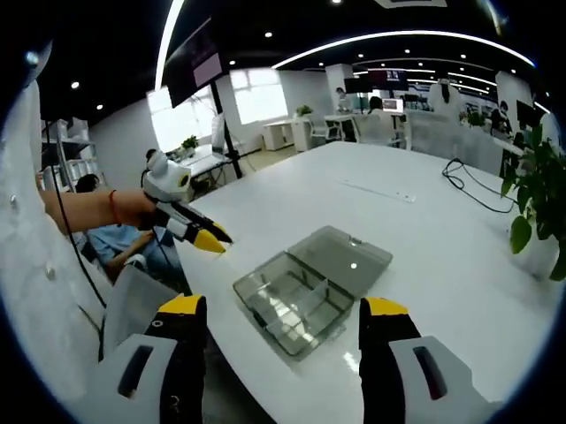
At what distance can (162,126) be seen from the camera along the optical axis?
3.51 metres

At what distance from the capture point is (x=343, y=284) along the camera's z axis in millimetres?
269

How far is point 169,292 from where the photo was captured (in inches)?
11.06

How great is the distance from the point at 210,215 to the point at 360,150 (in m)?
0.86

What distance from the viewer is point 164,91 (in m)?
3.19

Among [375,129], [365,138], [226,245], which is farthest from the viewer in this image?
[365,138]

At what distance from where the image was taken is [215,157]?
1.01 m

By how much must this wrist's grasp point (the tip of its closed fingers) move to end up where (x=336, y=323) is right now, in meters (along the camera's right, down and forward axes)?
(0.063, 0.074, 0.077)

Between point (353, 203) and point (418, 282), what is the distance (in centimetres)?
30.2

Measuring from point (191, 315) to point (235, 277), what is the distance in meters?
0.31

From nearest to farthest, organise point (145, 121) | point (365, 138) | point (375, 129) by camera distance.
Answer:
point (375, 129) → point (365, 138) → point (145, 121)

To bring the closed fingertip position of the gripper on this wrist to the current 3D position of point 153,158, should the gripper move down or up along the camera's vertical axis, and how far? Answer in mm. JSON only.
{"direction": "up", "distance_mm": 155}

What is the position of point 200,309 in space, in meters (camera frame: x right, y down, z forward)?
(-0.044, 0.049, 0.082)

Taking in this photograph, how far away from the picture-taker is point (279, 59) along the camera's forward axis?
4094mm

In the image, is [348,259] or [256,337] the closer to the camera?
[256,337]

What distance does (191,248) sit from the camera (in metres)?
0.48

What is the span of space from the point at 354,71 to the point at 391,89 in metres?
3.99

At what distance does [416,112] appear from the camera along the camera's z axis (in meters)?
1.13

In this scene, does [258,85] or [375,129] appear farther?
[258,85]

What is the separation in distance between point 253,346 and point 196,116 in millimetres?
5043

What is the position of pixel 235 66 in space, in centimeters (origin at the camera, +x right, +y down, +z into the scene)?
(-133.0, -415.6, 384.2)

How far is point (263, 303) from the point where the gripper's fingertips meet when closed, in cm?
19.7

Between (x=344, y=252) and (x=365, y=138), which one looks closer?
(x=344, y=252)

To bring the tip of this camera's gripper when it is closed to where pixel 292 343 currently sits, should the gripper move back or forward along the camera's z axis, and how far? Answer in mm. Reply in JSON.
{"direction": "forward", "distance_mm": 100}

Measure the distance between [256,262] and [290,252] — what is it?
0.09m

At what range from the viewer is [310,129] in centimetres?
354.7

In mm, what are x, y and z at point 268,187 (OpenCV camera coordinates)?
(-60, -113, 732)
